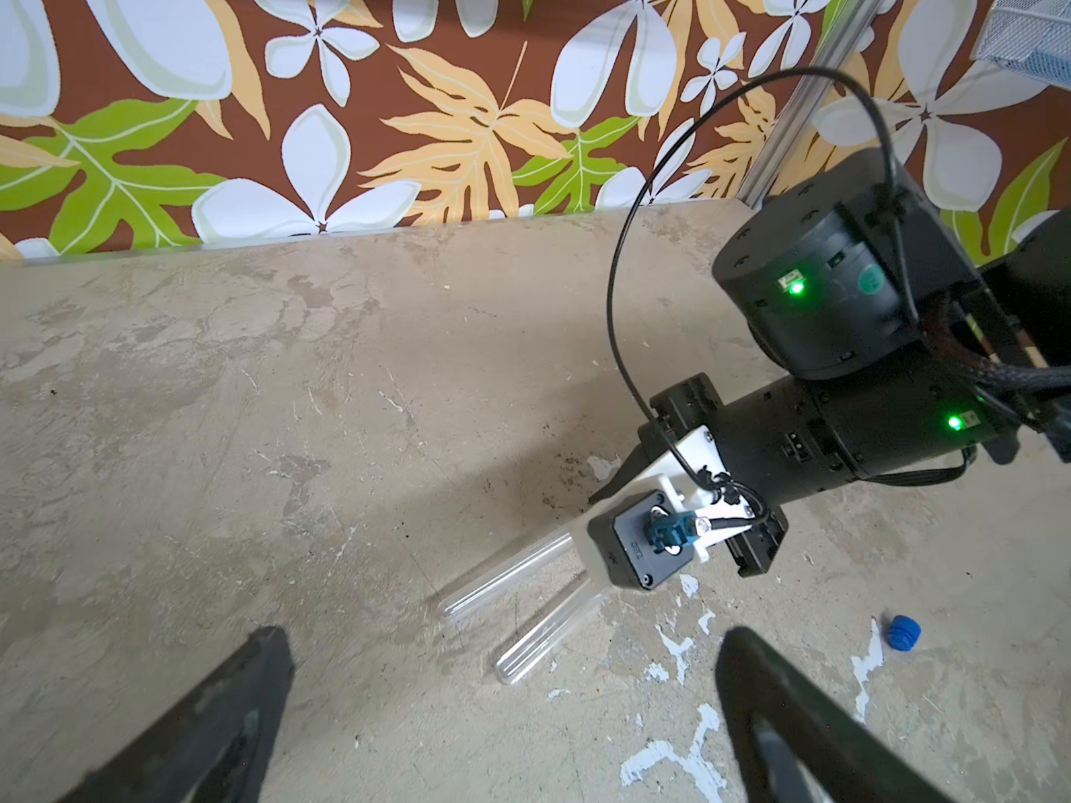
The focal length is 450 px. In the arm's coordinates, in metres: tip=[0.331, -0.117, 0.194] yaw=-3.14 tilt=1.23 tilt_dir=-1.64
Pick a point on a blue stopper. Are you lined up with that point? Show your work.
Blue stopper: at (905, 631)
Spot straight below the gripper: (432, 771)
Offset right in the picture ≈ 0.320 m
Offset up in the picture ≈ 0.076 m
Picture right, in the arm's axes = (cos(yaw), sin(yaw)) = (cos(-3.14), sin(-3.14)) = (-1.000, -0.002)
Picture up, in the arm's axes = (-sin(yaw), cos(yaw)) = (0.002, -1.000)
Move = offset right · picture right + offset up · picture up = 0.320 · (-1.000, -0.002) + 0.076 · (0.002, -1.000) = (-0.320, -0.077) m
New position = tip + move = (0.331, -0.117) + (-0.320, -0.077) = (0.011, -0.194) m
Distance to move = √((-0.320)² + (-0.077)²) = 0.329 m
Lined up (within 0.02 m)? 0.329 ≥ 0.02, so no
